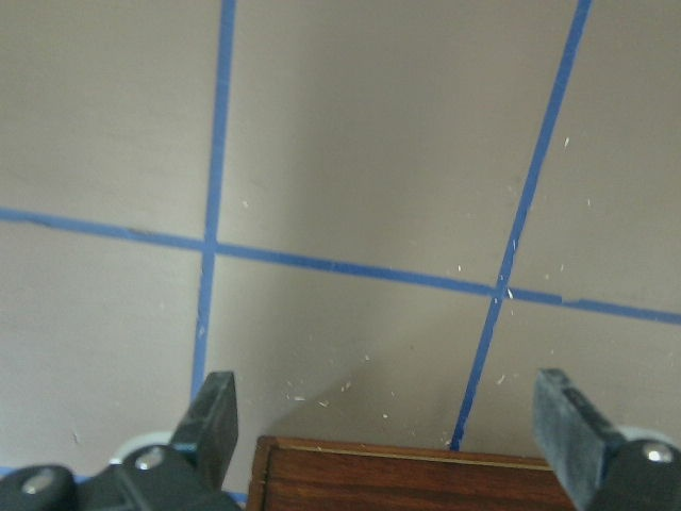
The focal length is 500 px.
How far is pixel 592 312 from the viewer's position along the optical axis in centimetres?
43.0

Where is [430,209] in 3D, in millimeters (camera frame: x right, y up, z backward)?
(64, 36, -394)

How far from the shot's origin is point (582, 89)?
0.37 meters

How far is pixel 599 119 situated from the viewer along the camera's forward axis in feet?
1.24

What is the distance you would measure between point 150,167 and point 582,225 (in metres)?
0.34

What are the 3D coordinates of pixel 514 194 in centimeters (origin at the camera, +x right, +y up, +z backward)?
(13.1, 4.7, -39.3)

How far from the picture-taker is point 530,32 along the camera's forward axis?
356 millimetres

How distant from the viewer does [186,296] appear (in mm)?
407

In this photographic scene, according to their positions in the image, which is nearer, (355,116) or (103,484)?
(103,484)

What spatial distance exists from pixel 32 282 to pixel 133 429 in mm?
154

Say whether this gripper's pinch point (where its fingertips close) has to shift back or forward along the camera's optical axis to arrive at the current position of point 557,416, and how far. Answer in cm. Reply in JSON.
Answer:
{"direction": "back", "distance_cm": 3.4}

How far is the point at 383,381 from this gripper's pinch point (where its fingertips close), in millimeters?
291

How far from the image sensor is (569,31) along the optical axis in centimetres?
35.7

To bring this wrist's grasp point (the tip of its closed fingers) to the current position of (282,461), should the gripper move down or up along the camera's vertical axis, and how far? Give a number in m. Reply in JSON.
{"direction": "down", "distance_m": 0.137}

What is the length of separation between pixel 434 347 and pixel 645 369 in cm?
19.7

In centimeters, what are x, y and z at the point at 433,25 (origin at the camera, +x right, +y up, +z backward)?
(6.0, 16.2, -35.1)

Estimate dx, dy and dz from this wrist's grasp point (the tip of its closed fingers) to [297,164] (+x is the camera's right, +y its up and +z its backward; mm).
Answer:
(-51, 107, -219)

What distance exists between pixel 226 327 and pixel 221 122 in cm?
16.6

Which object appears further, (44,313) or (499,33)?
(44,313)

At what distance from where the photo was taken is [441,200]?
1.287ft

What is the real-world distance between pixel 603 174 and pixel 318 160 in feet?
0.74

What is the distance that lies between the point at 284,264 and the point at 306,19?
0.597ft

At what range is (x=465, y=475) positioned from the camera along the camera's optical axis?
44.0cm

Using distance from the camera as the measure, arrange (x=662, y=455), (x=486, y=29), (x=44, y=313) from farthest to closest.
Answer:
1. (x=44, y=313)
2. (x=486, y=29)
3. (x=662, y=455)

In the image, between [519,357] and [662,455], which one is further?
[519,357]

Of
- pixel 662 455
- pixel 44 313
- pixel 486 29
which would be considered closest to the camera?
pixel 662 455

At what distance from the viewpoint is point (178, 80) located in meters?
0.35
